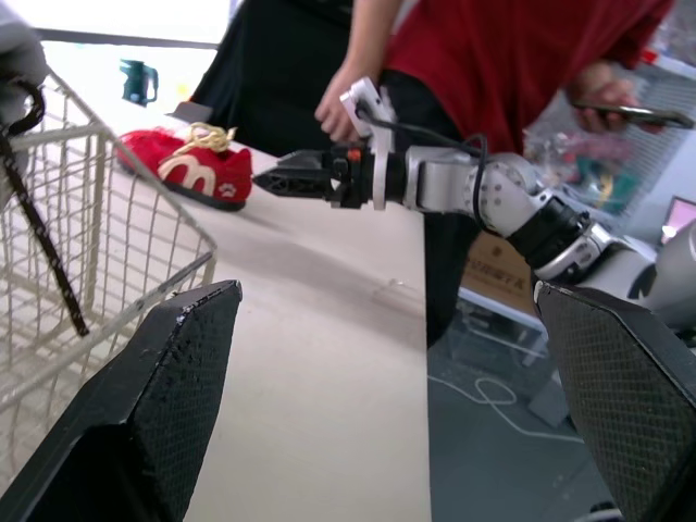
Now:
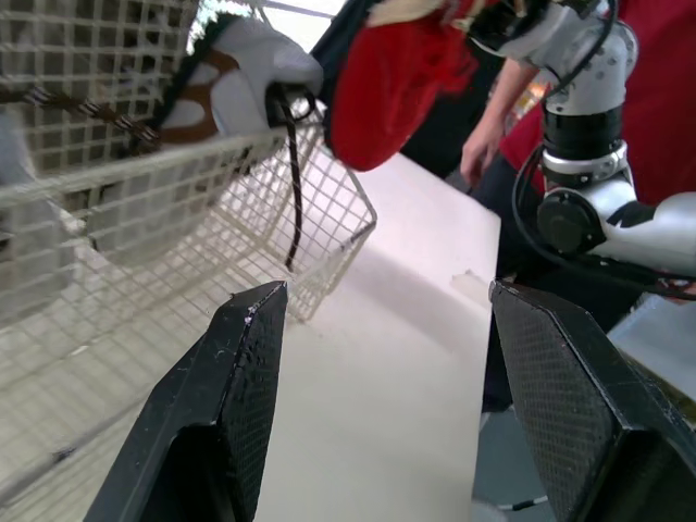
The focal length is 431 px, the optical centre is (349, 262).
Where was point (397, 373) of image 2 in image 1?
[308, 440]
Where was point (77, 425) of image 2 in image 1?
out of view
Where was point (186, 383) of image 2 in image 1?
on the gripper
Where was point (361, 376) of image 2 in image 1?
[255, 460]
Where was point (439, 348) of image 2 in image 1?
[364, 387]
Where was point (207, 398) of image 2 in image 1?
on the gripper
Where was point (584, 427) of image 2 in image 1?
on the gripper
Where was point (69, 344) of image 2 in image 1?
out of view
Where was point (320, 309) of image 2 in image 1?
hidden
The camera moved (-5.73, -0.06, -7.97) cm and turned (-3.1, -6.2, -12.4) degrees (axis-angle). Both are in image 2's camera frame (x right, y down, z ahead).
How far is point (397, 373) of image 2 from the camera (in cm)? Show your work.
Same point in image 1: (308, 440)
Lens distortion: small
Corrected for the turn = (308, 440) rotated by (3.1, 6.2, 12.4) degrees = (321, 404)
Shift in x = 321 - 397 = -76 px
Pixels from centre = 321 - 349 = -28 px
Depth = (focal length · move right - pixels from centre · move ahead) / shift = (431 · (-5.73) - (-28) · (-7.97)) / (-76) = (-2469.63 - 223.16) / (-76) = -2692.79 / (-76) = 35.4 cm
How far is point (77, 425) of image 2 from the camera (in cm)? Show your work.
Same point in image 1: out of view, so can't triangulate
Depth by eye ≈ 21.8 cm
